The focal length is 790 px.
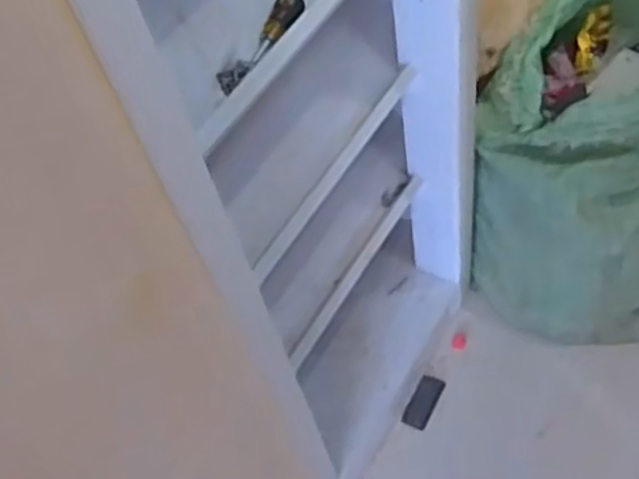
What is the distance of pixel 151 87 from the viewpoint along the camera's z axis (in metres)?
0.60

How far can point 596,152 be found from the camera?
1.27m

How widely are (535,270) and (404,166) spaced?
36.0 cm

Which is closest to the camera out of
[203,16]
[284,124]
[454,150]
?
[203,16]

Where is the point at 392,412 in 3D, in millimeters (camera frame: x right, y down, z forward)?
(151, 354, 1601)

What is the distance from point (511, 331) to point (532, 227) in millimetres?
282

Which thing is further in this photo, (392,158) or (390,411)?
(390,411)

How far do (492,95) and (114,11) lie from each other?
96.5cm

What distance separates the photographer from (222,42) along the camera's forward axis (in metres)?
0.93

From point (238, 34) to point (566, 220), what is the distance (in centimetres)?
72.4

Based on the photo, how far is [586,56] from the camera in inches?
55.05

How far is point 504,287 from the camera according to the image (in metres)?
1.60

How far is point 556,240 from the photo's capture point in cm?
143.1

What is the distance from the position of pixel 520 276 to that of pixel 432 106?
1.585 ft

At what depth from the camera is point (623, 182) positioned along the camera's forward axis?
4.274 ft

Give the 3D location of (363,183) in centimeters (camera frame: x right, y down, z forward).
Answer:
(7.7, -9.5, 134.3)

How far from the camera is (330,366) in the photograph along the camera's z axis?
5.096ft

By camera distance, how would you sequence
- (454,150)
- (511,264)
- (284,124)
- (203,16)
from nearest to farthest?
1. (203,16)
2. (284,124)
3. (454,150)
4. (511,264)

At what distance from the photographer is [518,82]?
129.0cm

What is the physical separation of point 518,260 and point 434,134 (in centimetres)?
38.4

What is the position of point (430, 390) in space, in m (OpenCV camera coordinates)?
(0.232, 0.314, 1.625)

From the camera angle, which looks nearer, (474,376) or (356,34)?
(356,34)

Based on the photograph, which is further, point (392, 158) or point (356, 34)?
point (392, 158)
